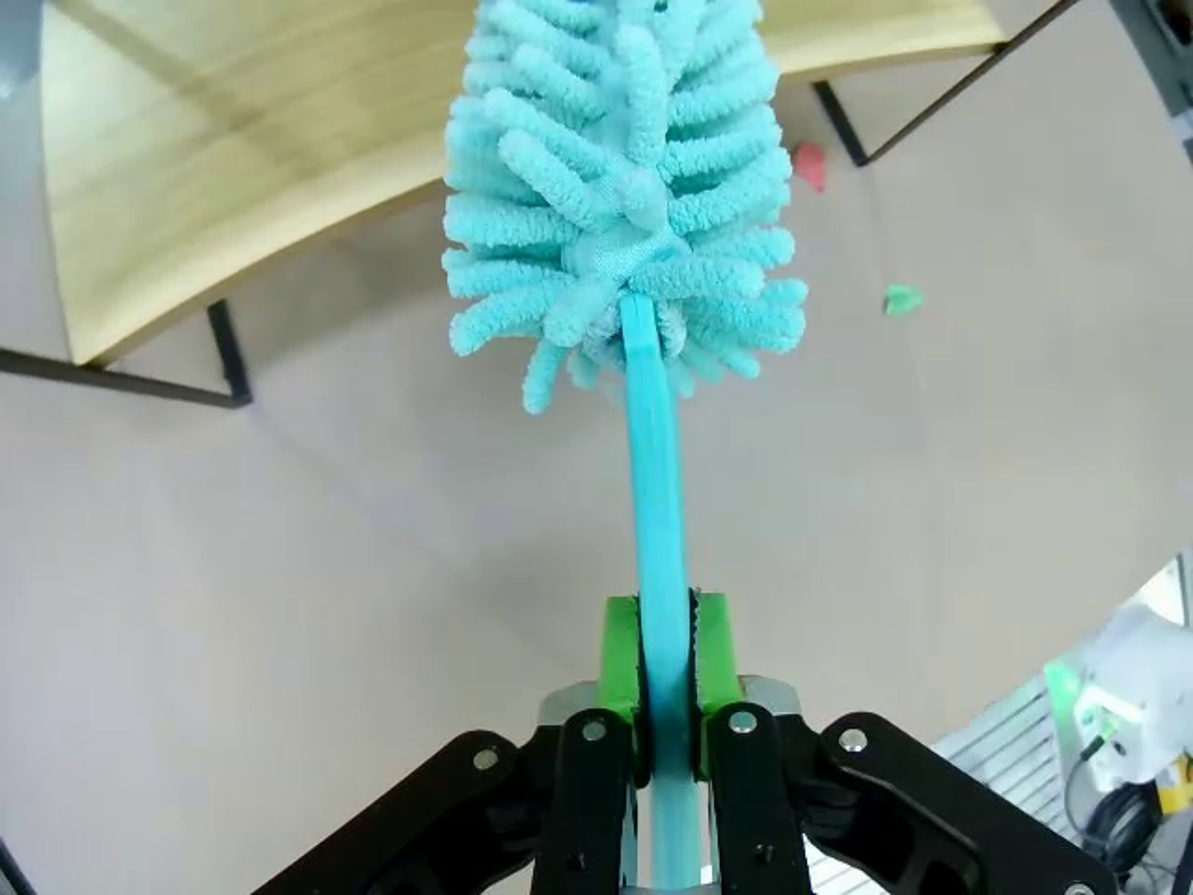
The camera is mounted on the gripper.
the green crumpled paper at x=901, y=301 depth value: 38.7 centimetres
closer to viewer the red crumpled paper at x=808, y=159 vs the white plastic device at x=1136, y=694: The red crumpled paper
